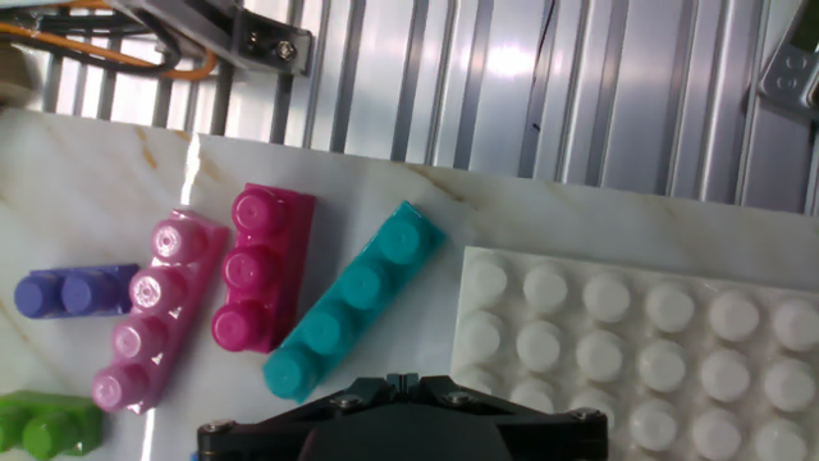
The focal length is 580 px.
### How broad is the teal studded plastic brick at <405, 243> in cm? Round it. Use a full sentence.
Edge to edge, the teal studded plastic brick at <405, 243> spans 3 centimeters.

### What would a ruler say the teal studded plastic brick at <405, 243> is, lengthwise in cm? Round it. Use a full sentence.
The physical length of the teal studded plastic brick at <405, 243> comes to roughly 12 centimeters.

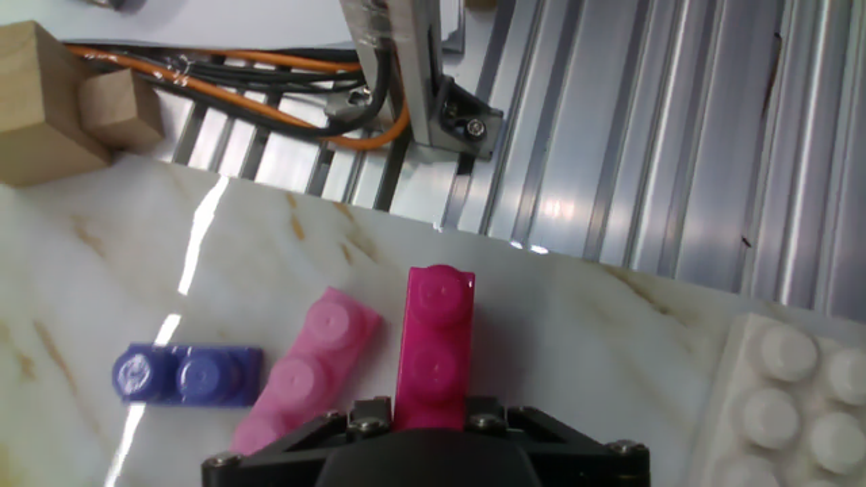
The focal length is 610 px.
### How broad is the blue brick at <194, 376> in cm? Round it. Use a full sentence.
Edge to edge, the blue brick at <194, 376> spans 3 centimeters.

